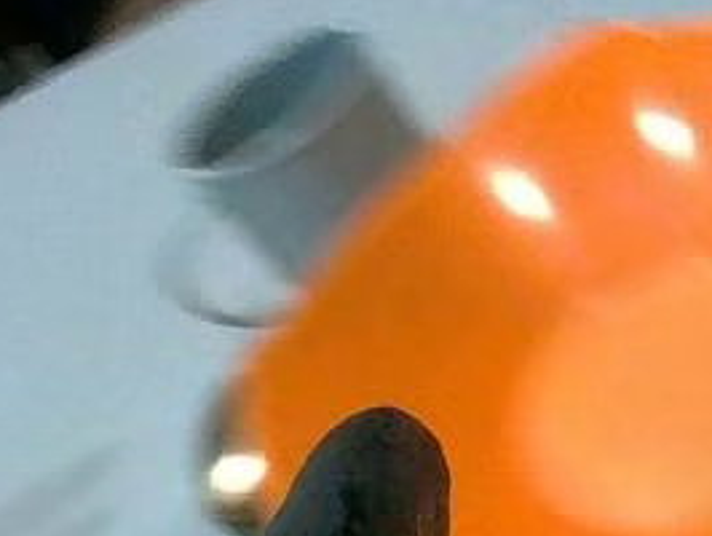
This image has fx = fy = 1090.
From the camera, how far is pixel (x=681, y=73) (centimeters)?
About 30.0cm.
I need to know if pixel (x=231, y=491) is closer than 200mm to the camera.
No.
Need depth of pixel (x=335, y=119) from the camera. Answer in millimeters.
About 359mm.
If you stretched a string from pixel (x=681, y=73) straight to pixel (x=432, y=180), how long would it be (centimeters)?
About 7.9cm.
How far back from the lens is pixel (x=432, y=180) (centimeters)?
About 32.6cm.
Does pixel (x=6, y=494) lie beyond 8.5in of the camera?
Yes.
